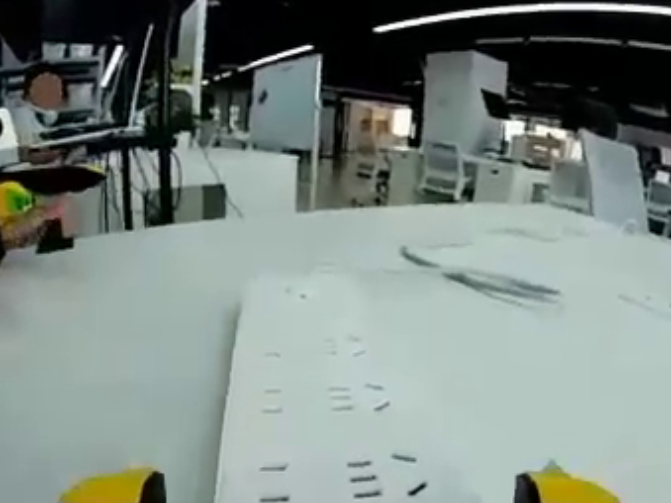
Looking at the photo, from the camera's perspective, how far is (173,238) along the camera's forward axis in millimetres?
483

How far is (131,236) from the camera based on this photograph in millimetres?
492

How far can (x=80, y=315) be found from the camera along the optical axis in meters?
0.270

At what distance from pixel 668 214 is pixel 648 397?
198.26 inches

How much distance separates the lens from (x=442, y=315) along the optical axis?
1.021 ft

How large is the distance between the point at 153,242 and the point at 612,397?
0.475 m

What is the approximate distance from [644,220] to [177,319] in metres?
1.607

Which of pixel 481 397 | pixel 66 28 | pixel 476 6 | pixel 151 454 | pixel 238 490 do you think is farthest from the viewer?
pixel 476 6

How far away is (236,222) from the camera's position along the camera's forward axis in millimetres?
571

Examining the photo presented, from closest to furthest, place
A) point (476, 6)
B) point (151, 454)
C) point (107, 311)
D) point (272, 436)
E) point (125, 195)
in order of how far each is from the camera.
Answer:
point (272, 436) → point (151, 454) → point (107, 311) → point (125, 195) → point (476, 6)

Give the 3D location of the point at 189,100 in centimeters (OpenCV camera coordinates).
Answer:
(-116.7, -123.6, 306.9)

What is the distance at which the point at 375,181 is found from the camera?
16.088ft

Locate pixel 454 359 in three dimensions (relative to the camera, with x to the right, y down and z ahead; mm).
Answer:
(74, 66, 246)

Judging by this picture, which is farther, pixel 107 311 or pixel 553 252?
pixel 553 252

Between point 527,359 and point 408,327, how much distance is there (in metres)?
0.086

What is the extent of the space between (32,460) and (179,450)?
71mm

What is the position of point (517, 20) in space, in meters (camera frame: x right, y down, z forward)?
(2.295, -3.015, 4.409)

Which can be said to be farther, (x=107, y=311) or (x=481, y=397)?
(x=107, y=311)

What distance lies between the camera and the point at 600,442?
0.164 metres

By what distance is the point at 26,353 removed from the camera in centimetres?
21.0

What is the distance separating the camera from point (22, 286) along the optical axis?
1.029ft

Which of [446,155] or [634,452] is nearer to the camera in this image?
[634,452]

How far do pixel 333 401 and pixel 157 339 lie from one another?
0.510 ft
